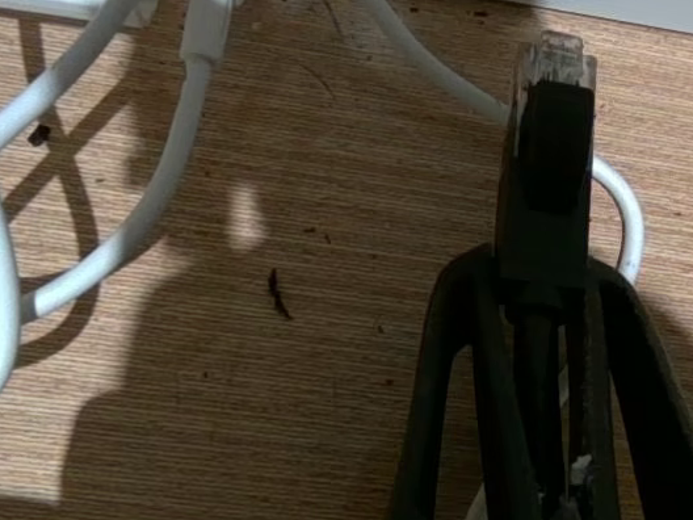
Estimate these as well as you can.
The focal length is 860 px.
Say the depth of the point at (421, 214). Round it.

Maybe 5 inches.

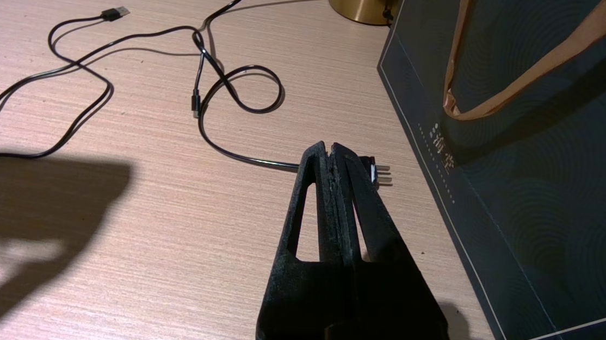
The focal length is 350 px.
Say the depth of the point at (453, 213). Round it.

Maybe 11 inches.

